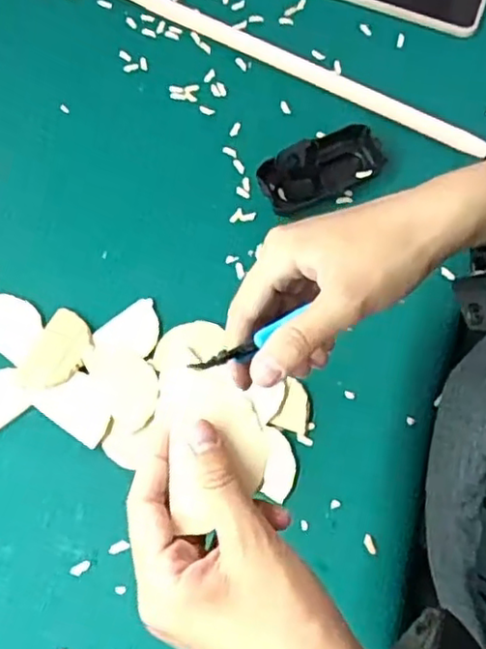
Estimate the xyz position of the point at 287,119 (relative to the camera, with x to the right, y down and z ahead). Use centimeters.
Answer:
(4.1, -19.0, 57.6)

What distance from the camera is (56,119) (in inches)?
23.07

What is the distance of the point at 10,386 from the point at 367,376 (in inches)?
11.14

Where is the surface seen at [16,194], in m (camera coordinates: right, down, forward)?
(-0.199, -0.114, 0.562)

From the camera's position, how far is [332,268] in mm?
291

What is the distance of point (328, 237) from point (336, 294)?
0.035 meters

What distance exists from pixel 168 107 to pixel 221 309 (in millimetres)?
205

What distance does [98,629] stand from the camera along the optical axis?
0.468 metres

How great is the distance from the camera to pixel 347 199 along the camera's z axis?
21.48 inches

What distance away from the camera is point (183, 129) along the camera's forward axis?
58.2cm

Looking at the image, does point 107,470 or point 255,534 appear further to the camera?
point 107,470

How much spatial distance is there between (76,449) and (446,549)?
0.280 metres

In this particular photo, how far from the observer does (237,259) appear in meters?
0.539

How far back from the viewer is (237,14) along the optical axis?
0.603m

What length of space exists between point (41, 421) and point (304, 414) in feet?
0.672

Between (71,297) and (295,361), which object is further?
(71,297)

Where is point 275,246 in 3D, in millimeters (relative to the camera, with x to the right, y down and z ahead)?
(16, -38, 301)

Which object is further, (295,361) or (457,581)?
(457,581)

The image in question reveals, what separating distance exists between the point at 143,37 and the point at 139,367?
12.81 inches

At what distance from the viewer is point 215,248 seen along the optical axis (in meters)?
0.545

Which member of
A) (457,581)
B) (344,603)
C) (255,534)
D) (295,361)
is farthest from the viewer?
(344,603)

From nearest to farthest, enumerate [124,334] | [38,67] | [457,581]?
[457,581] → [124,334] → [38,67]

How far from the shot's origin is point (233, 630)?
0.789 feet
